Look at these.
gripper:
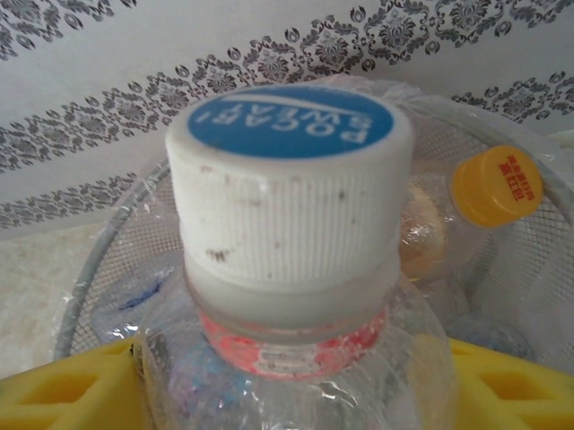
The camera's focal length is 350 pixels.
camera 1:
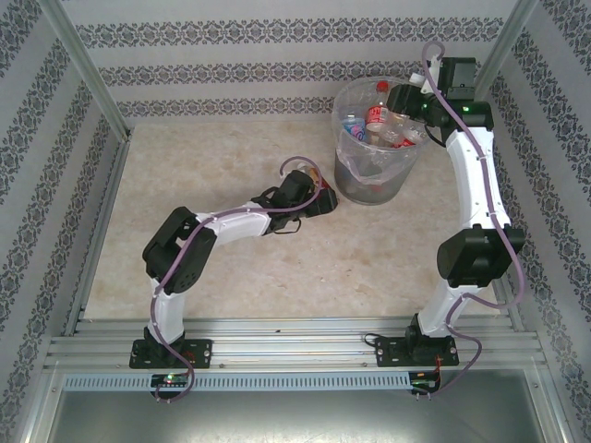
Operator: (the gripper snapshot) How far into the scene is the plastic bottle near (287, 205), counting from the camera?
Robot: 0.054 meters
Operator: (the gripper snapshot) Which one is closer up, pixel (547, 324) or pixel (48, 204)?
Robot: pixel (547, 324)
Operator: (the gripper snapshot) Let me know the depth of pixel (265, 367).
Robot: 0.068 meters
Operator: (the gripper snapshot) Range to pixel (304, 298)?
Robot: 0.062 meters
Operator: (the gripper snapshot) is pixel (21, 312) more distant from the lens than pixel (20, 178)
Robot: yes
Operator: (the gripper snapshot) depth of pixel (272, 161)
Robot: 0.054 meters
